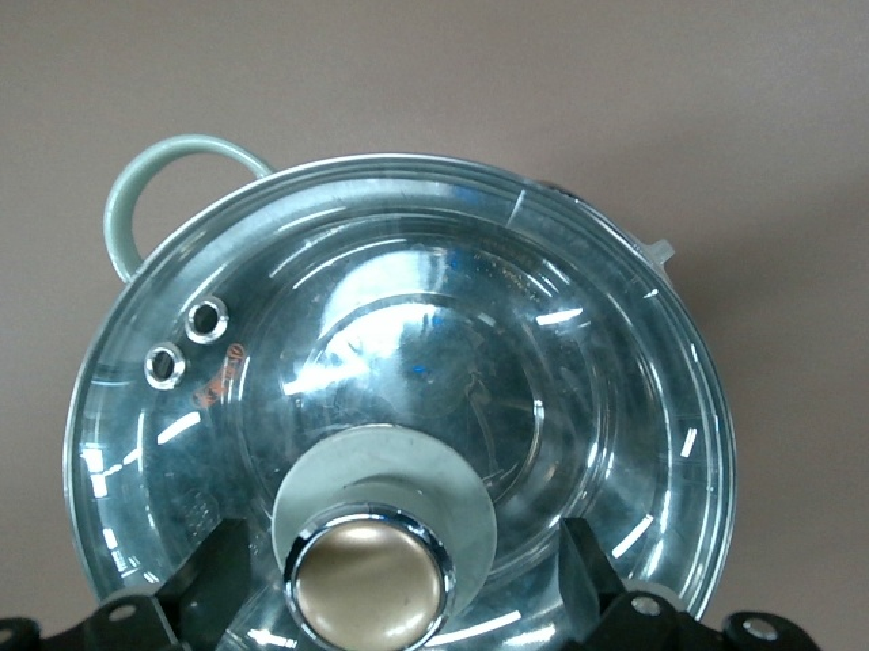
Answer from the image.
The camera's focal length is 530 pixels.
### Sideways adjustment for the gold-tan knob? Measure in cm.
left: 0.7cm

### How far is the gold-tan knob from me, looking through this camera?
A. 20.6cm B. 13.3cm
B.

